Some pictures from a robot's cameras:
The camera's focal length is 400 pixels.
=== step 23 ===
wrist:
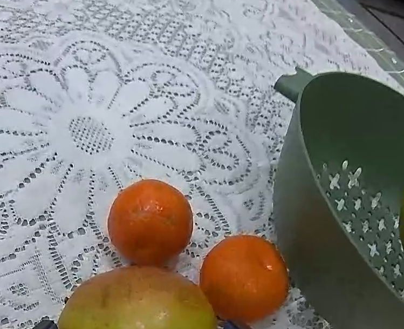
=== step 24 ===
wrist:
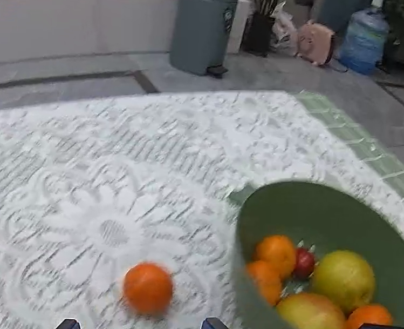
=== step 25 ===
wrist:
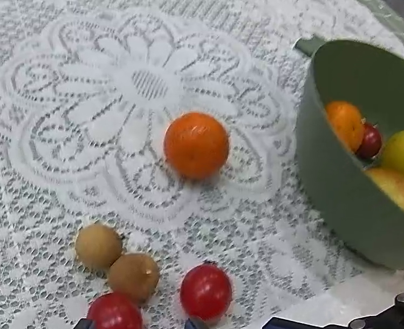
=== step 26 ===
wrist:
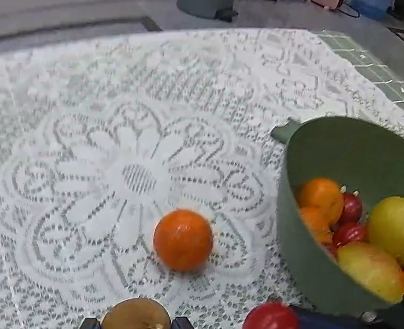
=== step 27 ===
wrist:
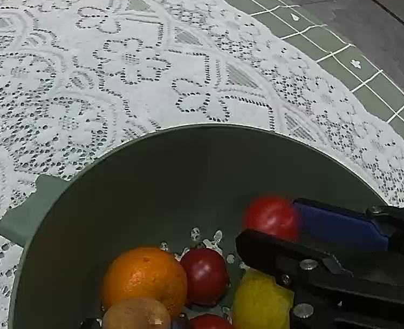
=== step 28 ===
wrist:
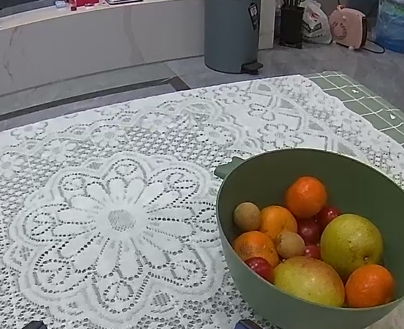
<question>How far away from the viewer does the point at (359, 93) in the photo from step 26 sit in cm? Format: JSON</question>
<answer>{"value_cm": 57.4}</answer>
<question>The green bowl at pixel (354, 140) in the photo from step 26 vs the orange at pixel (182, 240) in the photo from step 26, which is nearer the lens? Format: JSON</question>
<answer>{"value": "orange"}</answer>
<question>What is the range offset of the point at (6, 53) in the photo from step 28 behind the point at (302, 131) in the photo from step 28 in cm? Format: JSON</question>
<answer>{"value_cm": 93.8}</answer>
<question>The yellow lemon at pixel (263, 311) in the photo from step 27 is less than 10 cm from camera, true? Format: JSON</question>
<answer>{"value": false}</answer>
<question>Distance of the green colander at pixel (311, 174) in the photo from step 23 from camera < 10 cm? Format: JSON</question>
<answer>{"value": false}</answer>
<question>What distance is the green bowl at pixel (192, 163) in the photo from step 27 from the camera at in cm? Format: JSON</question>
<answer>{"value_cm": 20.4}</answer>
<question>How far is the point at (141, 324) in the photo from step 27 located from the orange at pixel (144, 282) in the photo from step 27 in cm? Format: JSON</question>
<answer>{"value_cm": 4.4}</answer>
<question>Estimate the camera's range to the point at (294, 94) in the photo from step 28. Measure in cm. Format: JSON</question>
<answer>{"value_cm": 70.2}</answer>
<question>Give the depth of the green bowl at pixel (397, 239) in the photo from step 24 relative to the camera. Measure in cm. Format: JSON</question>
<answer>{"value_cm": 37.6}</answer>
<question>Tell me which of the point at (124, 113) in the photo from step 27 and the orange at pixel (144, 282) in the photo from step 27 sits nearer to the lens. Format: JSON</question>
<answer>{"value": "orange at pixel (144, 282) in the photo from step 27"}</answer>
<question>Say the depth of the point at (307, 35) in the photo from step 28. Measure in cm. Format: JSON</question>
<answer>{"value_cm": 219.7}</answer>
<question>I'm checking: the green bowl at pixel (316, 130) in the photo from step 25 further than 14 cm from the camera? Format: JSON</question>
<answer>{"value": true}</answer>
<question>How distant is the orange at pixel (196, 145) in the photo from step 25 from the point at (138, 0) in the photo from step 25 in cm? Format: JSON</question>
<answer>{"value_cm": 24.4}</answer>
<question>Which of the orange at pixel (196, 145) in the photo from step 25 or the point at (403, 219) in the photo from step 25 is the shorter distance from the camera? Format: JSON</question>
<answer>{"value": "point at (403, 219) in the photo from step 25"}</answer>
